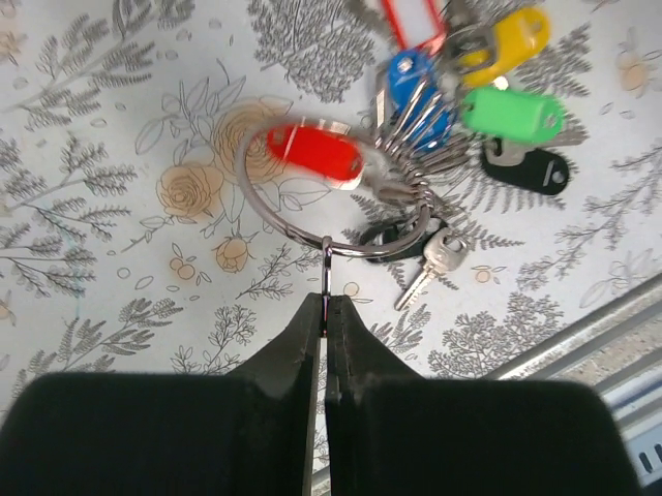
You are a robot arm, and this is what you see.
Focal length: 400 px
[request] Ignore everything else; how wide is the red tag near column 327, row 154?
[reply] A gripper closing on the red tag near column 327, row 154 needs an opening of about 1.9 centimetres.
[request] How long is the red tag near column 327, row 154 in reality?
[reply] The real-world length of the red tag near column 327, row 154 comes to approximately 4.8 centimetres.
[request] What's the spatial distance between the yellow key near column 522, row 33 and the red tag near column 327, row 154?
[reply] The yellow key near column 522, row 33 and the red tag near column 327, row 154 are 10.5 centimetres apart.
